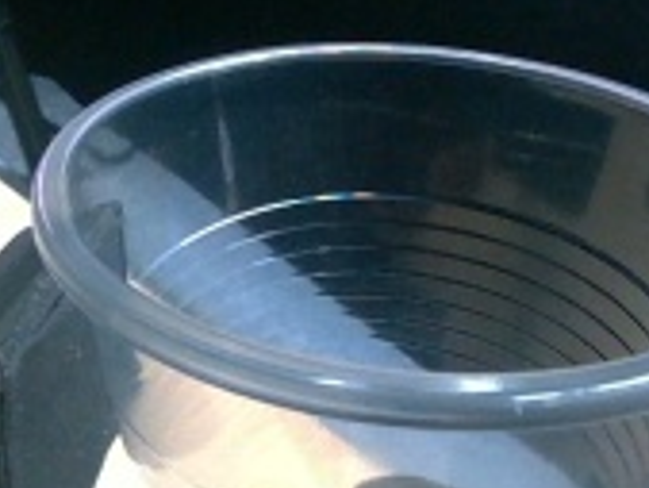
Is the surface at (447,190) nearer than 0.067 m to the camera or not? Return a boolean.
=> false
For my depth test, please say which of the surface at (228,170) and the surface at (447,390) is the farther object.
=> the surface at (228,170)
Any idea how far the surface at (228,170) is from the surface at (447,390)? Roughly is fine.
=> 0.07 m
In this photo, does the surface at (216,213) lie less than 0.2 m from the point the shot was taken from? Return a boolean.
=> true
What's the camera's distance to the surface at (389,270)? Roughly is fine.
=> 0.14 m
Compute the norm of the vector from the surface at (581,155) to the surface at (216,213). Roughly is fine.
=> 0.05 m
